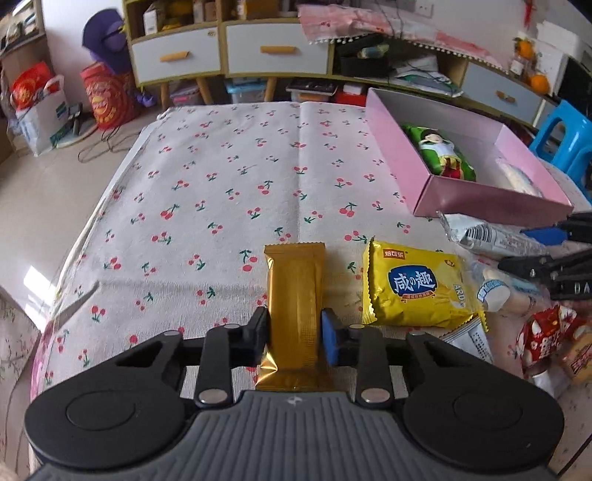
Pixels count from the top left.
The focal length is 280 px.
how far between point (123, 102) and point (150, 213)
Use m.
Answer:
1.175 m
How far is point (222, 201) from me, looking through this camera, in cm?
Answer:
22.9 cm
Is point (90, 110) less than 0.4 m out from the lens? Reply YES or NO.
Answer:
NO
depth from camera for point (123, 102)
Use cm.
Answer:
94.7 cm
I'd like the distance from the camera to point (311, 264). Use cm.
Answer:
16.2 cm
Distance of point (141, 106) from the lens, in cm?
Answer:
101.9 cm
